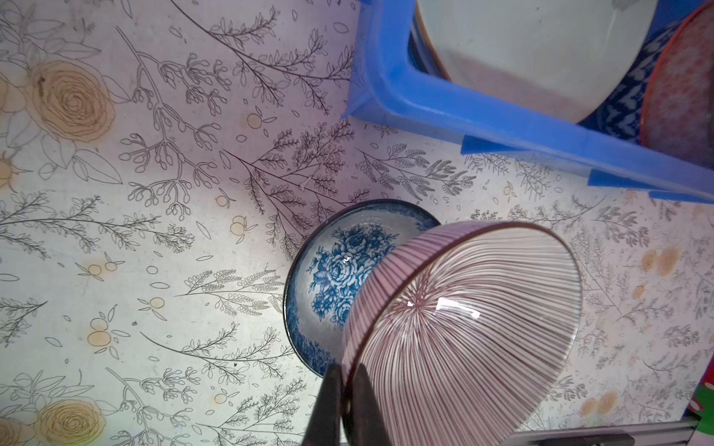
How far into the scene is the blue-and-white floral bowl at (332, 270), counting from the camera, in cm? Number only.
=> 19.2
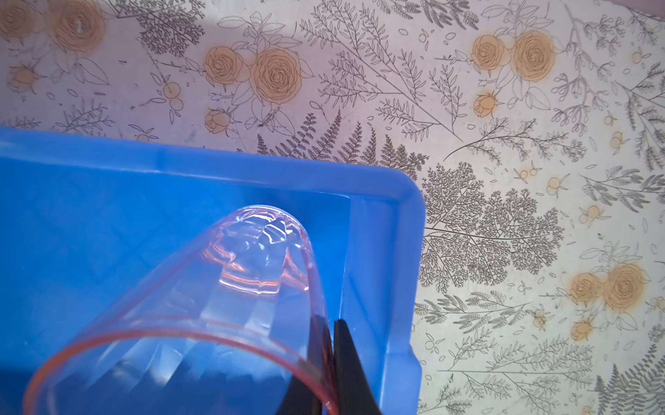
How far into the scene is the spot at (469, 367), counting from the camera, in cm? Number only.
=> 21.7
